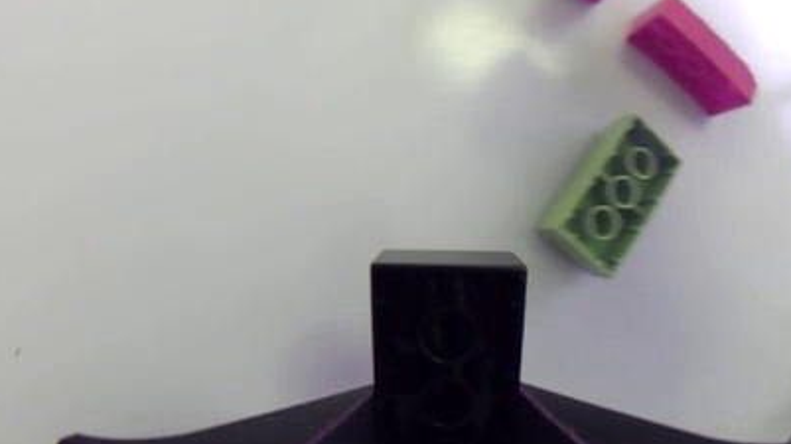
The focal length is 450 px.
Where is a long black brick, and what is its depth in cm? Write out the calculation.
Location: (448, 375)
Edges: (373, 382), (517, 382)
Apparent size = 517 - 373 = 144 px
Actual size ~ 3.3 cm
Distance from the camera = focal length * actual size / apparent size = 450 * 3.3 / 144 = 10.3 cm
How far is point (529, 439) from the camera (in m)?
0.089
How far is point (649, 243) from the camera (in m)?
0.192
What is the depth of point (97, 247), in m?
0.151
